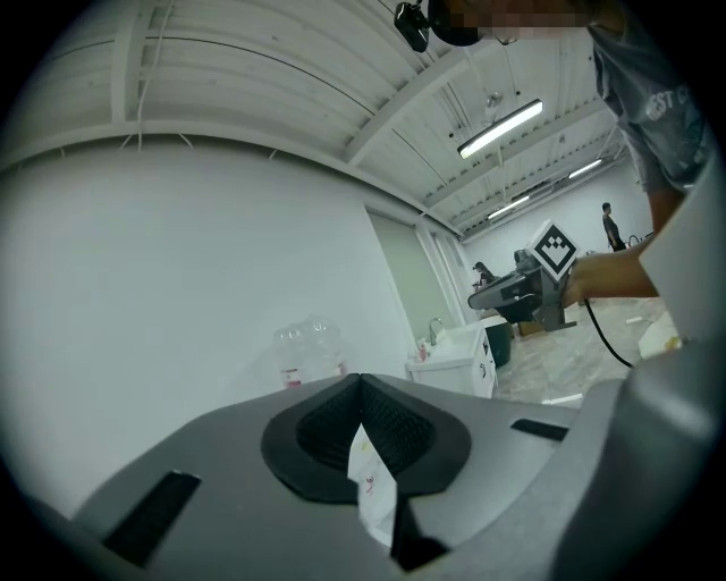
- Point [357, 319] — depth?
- Roughly 108.1 cm from the viewpoint.
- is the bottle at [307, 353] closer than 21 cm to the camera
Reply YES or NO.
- NO
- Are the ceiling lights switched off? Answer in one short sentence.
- No, the ceiling lights are on.
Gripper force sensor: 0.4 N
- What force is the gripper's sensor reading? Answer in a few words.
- It reads 0.4 N.
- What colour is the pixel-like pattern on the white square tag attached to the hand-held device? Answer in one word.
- Black
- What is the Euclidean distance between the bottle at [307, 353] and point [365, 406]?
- They're about 47.6 cm apart.
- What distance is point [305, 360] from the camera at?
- Maybe 51.3 cm.
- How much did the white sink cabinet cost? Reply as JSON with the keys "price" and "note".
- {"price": null, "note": "The photo doesn't show what the cabinet cost."}
